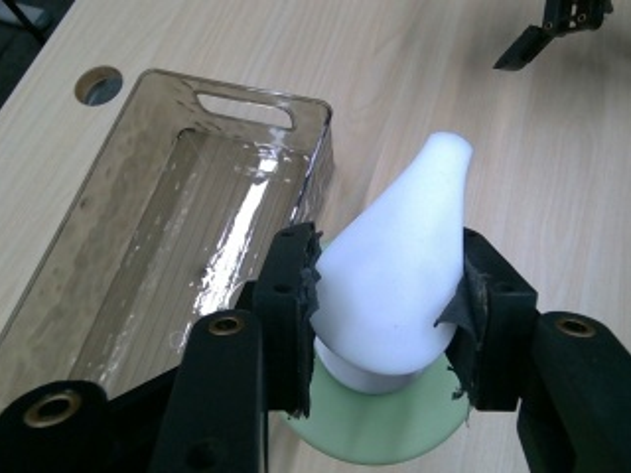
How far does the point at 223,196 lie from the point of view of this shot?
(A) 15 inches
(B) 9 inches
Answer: (A)
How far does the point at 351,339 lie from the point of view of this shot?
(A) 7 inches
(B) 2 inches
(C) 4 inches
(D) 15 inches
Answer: (C)
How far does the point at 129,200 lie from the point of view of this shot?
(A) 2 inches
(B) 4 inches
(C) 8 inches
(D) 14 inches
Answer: (D)
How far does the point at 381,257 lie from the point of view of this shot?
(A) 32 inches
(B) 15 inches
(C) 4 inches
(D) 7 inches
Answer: (C)
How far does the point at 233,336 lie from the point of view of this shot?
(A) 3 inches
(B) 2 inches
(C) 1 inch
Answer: (A)
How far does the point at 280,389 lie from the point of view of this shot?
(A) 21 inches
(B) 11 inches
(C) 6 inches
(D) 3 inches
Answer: (D)
